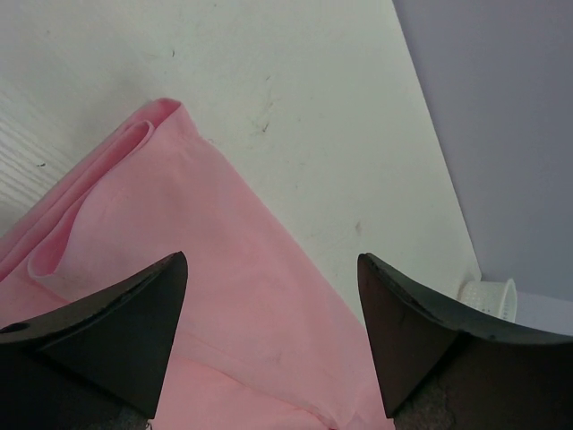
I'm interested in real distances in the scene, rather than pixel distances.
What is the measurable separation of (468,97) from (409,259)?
0.259m

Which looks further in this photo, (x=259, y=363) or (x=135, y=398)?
(x=259, y=363)

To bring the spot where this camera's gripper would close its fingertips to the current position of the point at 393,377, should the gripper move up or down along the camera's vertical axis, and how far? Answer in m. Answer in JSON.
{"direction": "down", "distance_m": 0.029}

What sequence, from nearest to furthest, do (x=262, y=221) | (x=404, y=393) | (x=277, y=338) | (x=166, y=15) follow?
1. (x=404, y=393)
2. (x=166, y=15)
3. (x=262, y=221)
4. (x=277, y=338)

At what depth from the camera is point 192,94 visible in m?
0.251

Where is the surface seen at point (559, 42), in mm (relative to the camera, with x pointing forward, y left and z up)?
(400, -315, 202)

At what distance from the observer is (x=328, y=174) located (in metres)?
0.379

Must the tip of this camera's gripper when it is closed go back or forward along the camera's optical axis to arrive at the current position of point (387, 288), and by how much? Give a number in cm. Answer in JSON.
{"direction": "back", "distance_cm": 4.4}

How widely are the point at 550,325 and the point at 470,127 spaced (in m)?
0.605

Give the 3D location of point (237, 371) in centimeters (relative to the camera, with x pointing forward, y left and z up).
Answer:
(31.0, 4.2, -13.5)

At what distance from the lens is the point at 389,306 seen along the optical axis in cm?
10.5

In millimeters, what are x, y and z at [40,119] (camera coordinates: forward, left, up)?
(187, 131, 53)

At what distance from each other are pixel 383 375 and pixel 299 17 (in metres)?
0.316

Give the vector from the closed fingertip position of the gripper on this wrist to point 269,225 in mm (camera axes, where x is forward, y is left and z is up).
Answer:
(172, 9, 11)

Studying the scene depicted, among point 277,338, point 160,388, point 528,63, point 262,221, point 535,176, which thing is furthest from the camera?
point 535,176

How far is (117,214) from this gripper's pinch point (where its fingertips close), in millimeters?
124

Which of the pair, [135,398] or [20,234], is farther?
[20,234]

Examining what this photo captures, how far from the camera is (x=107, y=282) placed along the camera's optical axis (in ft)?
0.725

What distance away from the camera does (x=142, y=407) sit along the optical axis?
10.3 cm

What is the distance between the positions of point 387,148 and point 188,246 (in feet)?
1.037

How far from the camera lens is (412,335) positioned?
8.6 centimetres

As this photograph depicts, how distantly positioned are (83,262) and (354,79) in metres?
0.331

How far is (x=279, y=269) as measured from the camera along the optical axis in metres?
0.338

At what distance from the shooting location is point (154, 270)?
0.391ft

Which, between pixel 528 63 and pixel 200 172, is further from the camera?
pixel 528 63

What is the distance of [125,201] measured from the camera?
0.223m

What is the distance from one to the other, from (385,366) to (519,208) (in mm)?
688
